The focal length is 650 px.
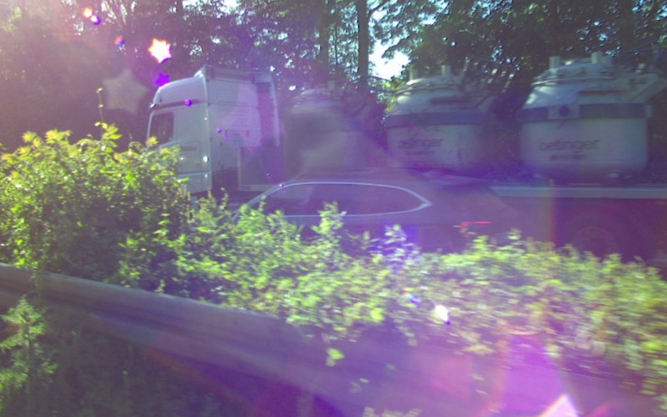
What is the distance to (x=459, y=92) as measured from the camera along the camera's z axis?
12.5 metres

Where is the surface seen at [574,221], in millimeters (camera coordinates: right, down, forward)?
(2240, 96, 6474)

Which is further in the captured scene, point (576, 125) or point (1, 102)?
point (1, 102)

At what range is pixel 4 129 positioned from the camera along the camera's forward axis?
33688 millimetres

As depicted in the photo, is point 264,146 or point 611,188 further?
point 264,146

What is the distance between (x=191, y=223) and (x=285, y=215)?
3.07 ft

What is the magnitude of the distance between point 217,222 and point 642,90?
7767 mm

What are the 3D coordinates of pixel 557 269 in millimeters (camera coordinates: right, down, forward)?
(2129, 547, 6647)

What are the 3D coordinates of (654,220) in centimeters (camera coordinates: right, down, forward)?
(284, 8, 627)

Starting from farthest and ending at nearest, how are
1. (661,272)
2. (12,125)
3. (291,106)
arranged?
(12,125) > (291,106) > (661,272)

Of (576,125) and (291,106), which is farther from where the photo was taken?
(291,106)

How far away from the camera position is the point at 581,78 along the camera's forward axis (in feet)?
35.3

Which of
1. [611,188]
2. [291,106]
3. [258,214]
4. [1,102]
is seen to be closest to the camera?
[258,214]

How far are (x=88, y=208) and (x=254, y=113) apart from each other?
859 cm

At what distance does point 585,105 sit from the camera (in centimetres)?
1100

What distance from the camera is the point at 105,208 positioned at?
4.87 meters

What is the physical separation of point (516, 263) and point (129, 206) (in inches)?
145

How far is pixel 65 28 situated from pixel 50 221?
30.6m

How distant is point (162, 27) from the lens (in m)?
30.8

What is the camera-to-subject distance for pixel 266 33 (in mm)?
29741

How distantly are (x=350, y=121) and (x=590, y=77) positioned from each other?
418 centimetres

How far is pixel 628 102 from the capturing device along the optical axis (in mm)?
10406

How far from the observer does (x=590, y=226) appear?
20.9 ft
